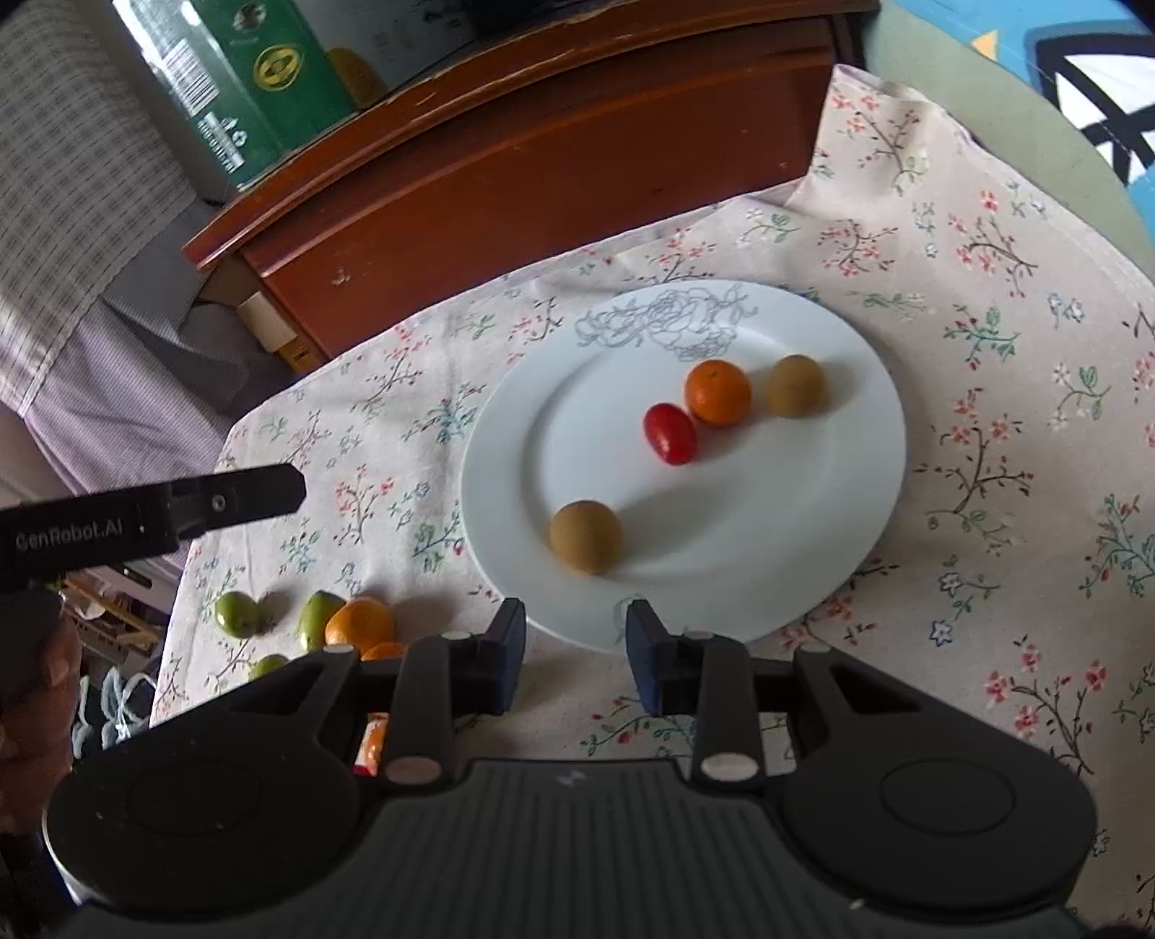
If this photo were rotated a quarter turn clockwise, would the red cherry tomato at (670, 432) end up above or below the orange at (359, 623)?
Below.
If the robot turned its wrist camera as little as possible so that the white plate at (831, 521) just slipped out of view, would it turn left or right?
Left.
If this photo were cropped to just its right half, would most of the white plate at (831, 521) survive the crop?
Yes.
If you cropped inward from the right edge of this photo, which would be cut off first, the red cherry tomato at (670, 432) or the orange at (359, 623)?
The red cherry tomato.
